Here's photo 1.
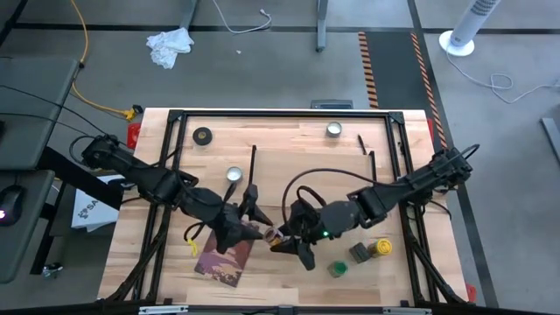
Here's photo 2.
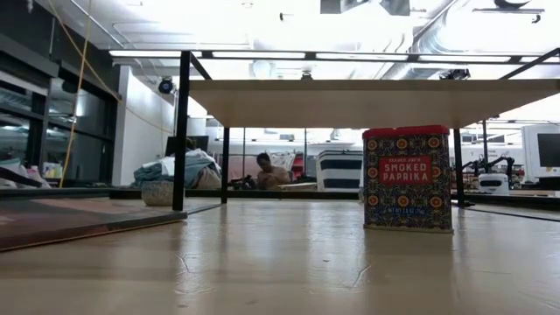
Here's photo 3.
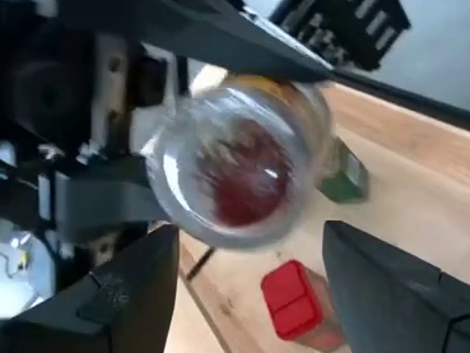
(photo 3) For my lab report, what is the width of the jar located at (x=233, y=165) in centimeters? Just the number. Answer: 3.8
